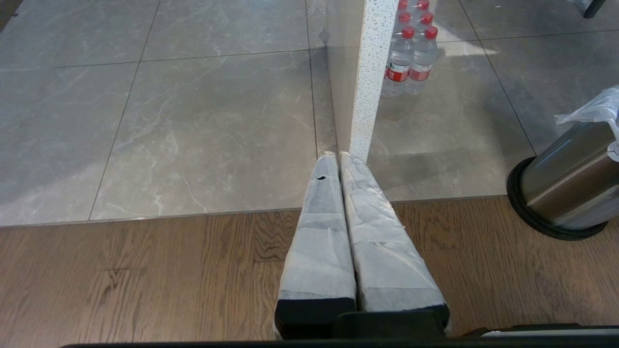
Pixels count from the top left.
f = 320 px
**Question:** bag visible?
**Answer:** Yes.

**Question:** What's the distance from my viewpoint to pixel (x=54, y=234) (mm)?
**Answer:** 798

